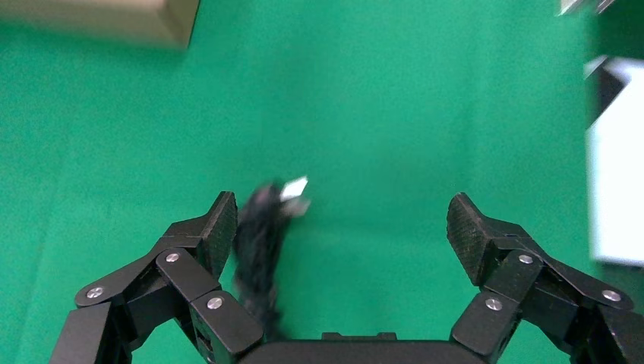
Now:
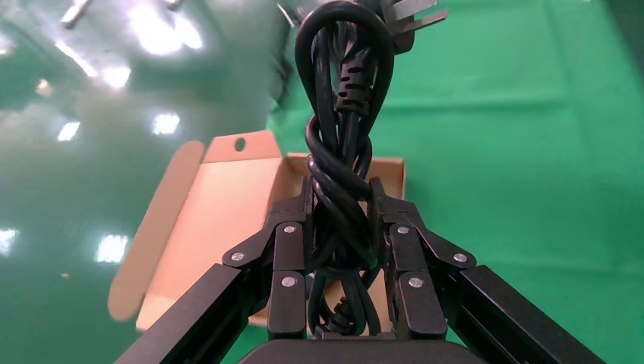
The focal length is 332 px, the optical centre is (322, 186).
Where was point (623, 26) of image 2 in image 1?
out of view
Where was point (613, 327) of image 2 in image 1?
[475, 16]
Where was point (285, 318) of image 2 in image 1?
on the gripper
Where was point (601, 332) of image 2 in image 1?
[461, 20]
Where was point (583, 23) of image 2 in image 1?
out of view
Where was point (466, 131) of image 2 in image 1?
out of view
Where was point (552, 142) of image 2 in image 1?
out of view
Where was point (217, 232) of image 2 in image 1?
out of view
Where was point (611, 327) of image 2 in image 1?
[474, 16]
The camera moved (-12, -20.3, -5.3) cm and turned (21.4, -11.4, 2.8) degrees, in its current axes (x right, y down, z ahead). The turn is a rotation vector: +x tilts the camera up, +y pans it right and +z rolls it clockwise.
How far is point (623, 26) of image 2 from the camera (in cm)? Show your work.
In image 1: out of view, so can't triangulate
Depth by eye ~ 54.1 cm
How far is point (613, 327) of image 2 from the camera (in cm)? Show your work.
In image 1: (475, 16)
Lens distortion: small
Corrected for the turn = (475, 16) rotated by (-21.4, 11.4, -2.8) degrees = (534, 134)
Disparity in y = 134 - 327 = -193 px
Pixels from centre = 134 - 186 = -52 px
Depth = (focal length * move down - pixels from centre * move ahead) / disparity = (332 * (-20.3) - (-52) * (-5.3)) / (-193) = (-6739.6 - 275.6) / (-193) = -7015.2 / (-193) = 36.3 cm
